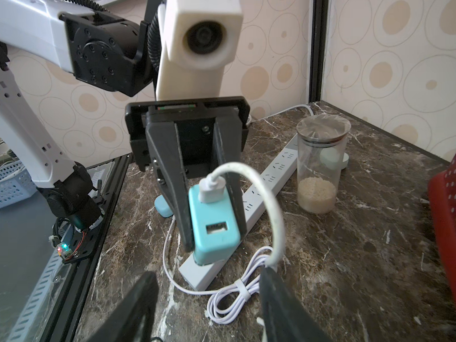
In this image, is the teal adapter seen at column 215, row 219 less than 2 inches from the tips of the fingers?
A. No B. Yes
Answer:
B
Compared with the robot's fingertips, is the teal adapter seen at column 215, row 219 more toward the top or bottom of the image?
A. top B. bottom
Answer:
A
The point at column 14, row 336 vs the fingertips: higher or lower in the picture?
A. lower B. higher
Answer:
A
